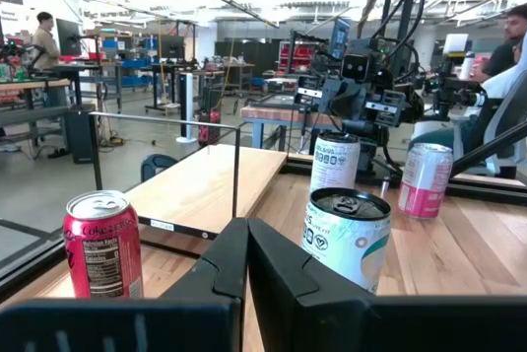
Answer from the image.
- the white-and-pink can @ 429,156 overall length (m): 0.127
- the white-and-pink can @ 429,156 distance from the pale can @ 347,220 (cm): 41.2
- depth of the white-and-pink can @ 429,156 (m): 0.517
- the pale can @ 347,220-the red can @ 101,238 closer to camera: pale can
